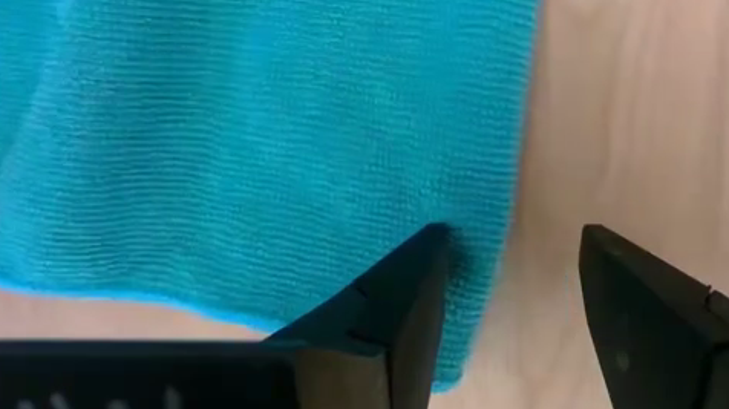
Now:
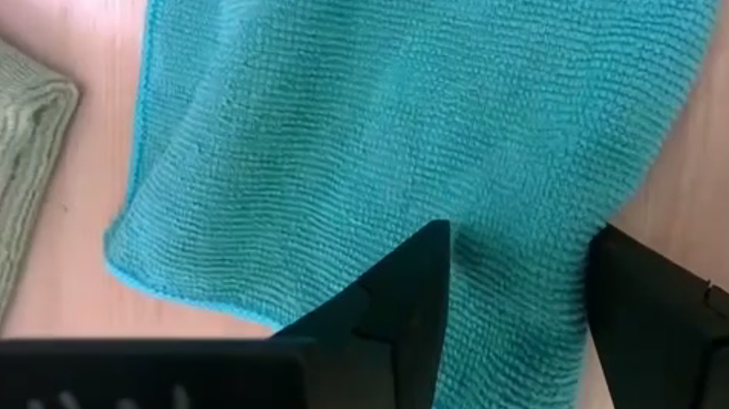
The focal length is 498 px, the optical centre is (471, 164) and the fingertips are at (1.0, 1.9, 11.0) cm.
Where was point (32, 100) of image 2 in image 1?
out of view
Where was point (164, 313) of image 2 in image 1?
[42, 308]
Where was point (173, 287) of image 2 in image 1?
[51, 280]
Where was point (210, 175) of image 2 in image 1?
[70, 158]
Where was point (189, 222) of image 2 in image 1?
[55, 211]
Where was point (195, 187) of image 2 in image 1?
[55, 173]
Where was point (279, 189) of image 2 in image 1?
[151, 165]
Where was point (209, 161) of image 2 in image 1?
[65, 144]
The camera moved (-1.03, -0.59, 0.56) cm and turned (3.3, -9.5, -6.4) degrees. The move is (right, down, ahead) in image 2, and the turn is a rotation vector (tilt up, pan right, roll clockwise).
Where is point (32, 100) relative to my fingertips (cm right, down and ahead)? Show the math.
Match in image 1: out of view, so can't triangulate
Estimated depth ≈ 14.7 cm
Right of the camera = (x - centre x) · depth / focal length = (32 - 471) · 14.7 / 498 = -13.0 cm
Down from the camera = (y - centre y) · depth / focal length = (100 - 164) · 14.7 / 498 = -1.9 cm
Offset = (right, down, depth) - fingertips = (-13.0, -1.9, 14.7) - (1.0, 1.9, 11.0) = (-14.0, -3.8, 3.7) cm
If I closed now, would that point be between the fingertips? no
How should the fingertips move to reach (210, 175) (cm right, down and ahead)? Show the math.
Match in image 1: (70, 158)
Lens distortion: small, but the point shifts too little to triangulate reliably
Estimated depth ≈ 12.8 cm
Right of the camera = (x - centre x) · depth / focal length = (210 - 471) · 12.8 / 498 = -6.7 cm
Down from the camera = (y - centre y) · depth / focal length = (175 - 164) · 12.8 / 498 = 0.3 cm
Offset = (right, down, depth) - fingertips = (-6.7, 0.3, 12.8) - (1.0, 1.9, 11.0) = (-7.7, -1.6, 1.8) cm
If I closed now, would that point be between the fingertips? no
